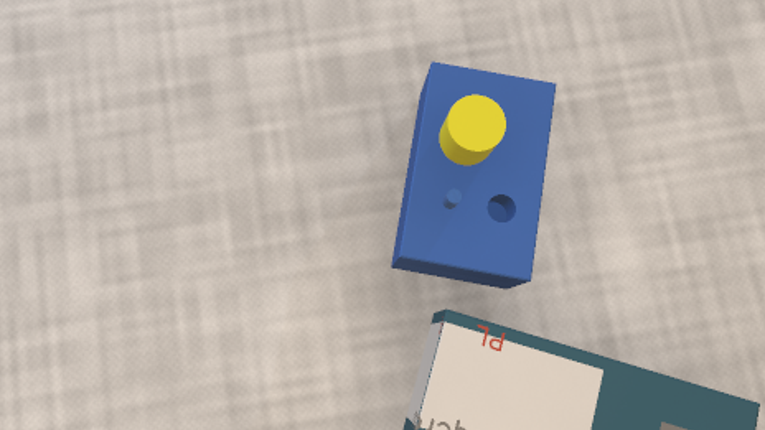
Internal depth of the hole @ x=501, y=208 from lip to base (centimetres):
1.4 centimeters
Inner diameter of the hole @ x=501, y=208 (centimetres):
0.9 centimeters
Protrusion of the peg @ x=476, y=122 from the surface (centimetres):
1.9 centimeters
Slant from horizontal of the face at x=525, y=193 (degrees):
0°
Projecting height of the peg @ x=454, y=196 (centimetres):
1.0 centimeters
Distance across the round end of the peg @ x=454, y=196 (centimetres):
0.4 centimeters
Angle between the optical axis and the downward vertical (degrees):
9°
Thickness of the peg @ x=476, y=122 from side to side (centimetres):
1.7 centimeters
